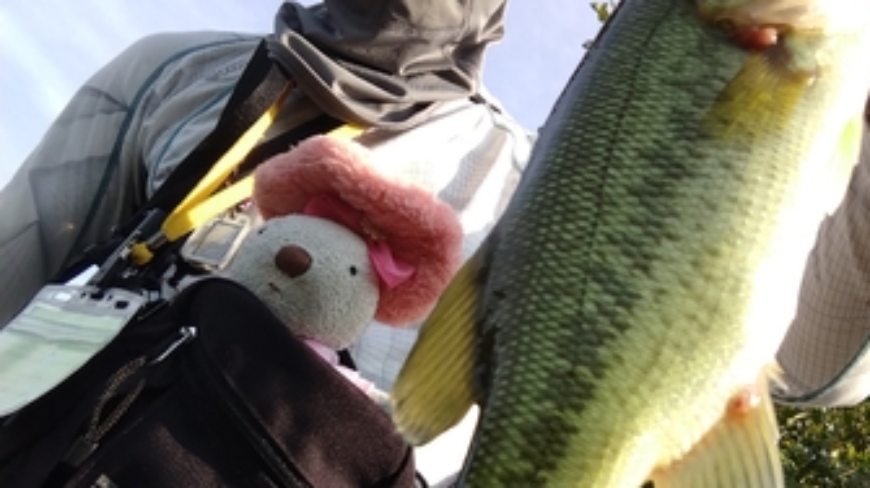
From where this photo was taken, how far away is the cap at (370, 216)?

Roughly 69.4 cm.

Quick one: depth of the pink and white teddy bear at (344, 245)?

About 67.7 cm.

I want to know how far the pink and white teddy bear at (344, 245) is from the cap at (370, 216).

Looks like 2.6 cm.

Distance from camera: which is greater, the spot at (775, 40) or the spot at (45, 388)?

The spot at (45, 388) lies farther out.

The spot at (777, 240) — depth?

Roughly 49.9 cm from the viewpoint.

